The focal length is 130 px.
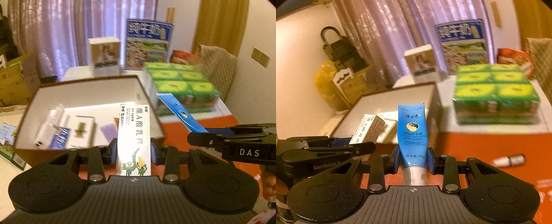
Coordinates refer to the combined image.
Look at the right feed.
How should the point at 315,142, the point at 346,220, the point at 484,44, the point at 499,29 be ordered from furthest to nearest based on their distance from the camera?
the point at 499,29 > the point at 484,44 > the point at 315,142 > the point at 346,220

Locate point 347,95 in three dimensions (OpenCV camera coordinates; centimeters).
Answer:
(-77.3, -27.2, 133.9)

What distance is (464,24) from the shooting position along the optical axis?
413 mm

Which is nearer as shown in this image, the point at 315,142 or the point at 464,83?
the point at 315,142

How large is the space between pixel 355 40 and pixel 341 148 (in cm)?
207.4

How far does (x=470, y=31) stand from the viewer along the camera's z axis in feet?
1.40

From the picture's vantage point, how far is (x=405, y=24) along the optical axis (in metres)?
1.23

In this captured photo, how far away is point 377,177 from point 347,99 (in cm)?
155.4

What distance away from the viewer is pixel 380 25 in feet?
4.29

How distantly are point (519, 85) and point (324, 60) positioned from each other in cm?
200.7

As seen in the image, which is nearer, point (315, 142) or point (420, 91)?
point (315, 142)

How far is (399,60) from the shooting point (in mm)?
1652

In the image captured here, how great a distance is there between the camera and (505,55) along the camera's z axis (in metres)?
0.45

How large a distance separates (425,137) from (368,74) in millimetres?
1210

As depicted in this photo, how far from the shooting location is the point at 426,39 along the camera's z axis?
1.30m

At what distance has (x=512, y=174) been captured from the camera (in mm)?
218

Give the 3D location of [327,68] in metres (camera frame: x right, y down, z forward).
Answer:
(-1.065, -0.632, 1.247)
